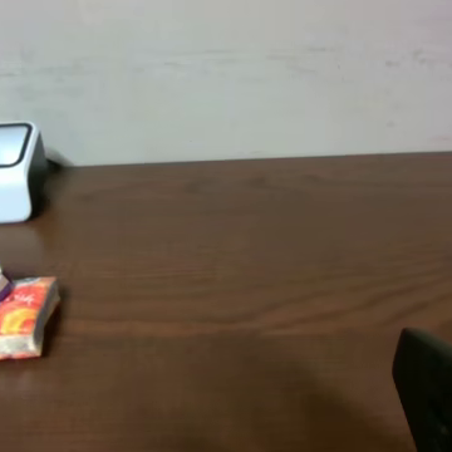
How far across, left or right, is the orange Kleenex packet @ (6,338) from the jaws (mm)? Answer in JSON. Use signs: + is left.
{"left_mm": 125}
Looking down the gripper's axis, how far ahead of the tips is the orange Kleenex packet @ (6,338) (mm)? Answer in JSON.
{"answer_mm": 157}
